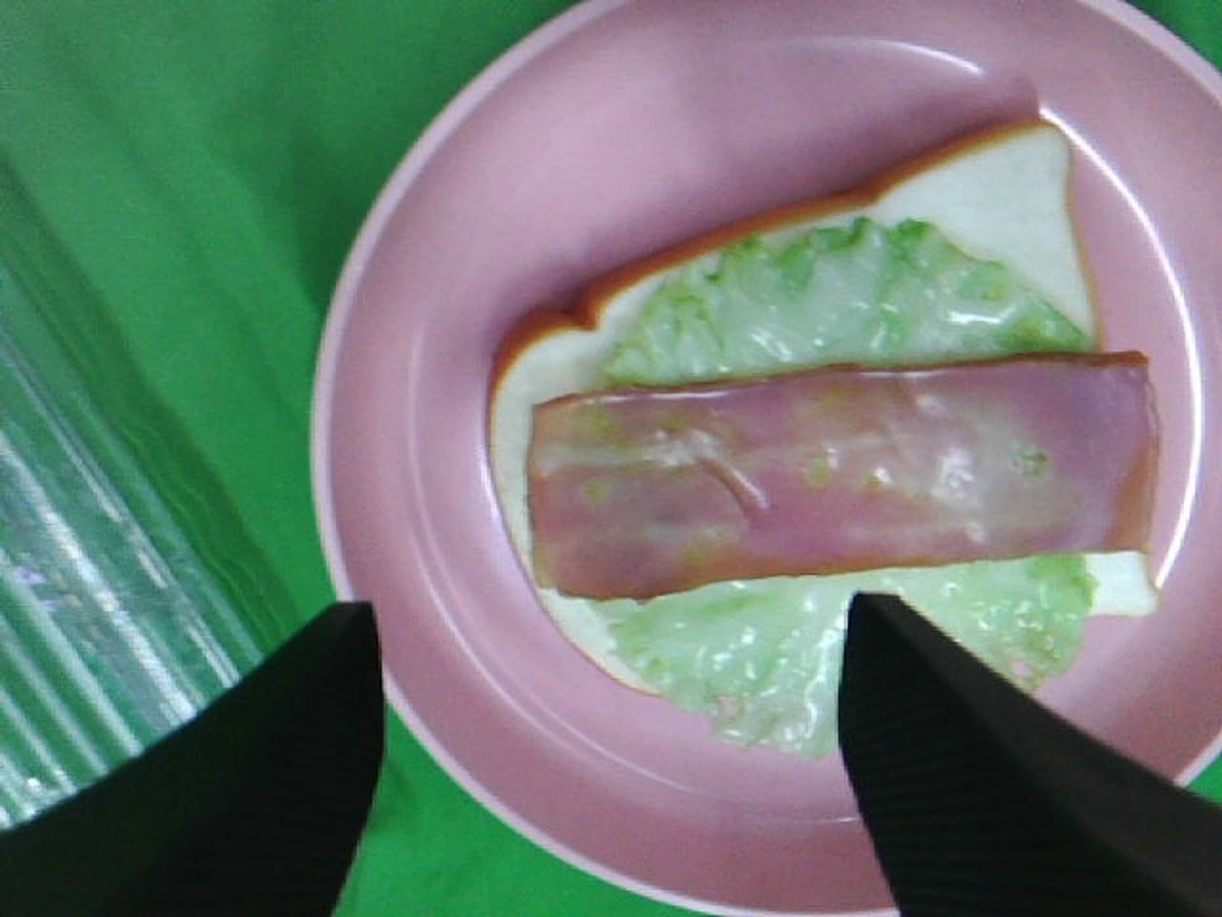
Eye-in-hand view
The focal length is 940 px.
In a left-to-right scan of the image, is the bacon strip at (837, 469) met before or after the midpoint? after
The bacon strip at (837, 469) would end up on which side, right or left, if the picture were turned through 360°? right
